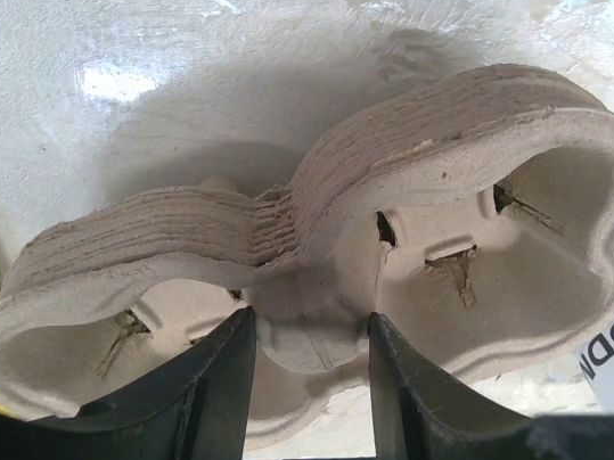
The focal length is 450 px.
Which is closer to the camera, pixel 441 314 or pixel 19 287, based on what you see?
pixel 19 287

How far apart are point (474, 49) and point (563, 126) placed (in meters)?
0.09

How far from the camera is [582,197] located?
13.2 cm

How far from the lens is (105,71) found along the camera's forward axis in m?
0.18

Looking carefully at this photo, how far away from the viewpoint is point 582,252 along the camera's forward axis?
13.7 centimetres

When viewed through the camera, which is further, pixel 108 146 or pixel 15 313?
pixel 108 146

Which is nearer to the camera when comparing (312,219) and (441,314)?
(312,219)

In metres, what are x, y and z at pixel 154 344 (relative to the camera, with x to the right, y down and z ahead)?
(-0.065, 0.049, 0.191)

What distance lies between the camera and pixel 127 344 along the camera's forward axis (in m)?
0.18

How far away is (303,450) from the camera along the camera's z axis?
35.0 centimetres

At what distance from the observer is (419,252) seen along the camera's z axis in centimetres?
18.0

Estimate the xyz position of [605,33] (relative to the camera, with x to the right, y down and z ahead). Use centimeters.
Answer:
(12.6, -8.3, 18.0)

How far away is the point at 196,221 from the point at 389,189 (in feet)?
0.19

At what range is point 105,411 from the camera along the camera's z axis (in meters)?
0.07

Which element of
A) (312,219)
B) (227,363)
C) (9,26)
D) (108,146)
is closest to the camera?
(227,363)

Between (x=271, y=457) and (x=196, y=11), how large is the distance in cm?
32.0

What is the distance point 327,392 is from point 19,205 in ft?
0.52

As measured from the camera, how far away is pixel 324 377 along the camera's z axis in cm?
16.7

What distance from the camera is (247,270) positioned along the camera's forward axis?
129 mm

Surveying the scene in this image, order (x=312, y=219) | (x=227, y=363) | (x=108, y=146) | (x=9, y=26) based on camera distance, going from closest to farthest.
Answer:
(x=227, y=363)
(x=312, y=219)
(x=9, y=26)
(x=108, y=146)

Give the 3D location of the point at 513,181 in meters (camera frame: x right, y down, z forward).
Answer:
(0.076, -0.018, 0.159)

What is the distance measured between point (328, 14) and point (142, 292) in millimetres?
121

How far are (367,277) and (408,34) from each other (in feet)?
0.33
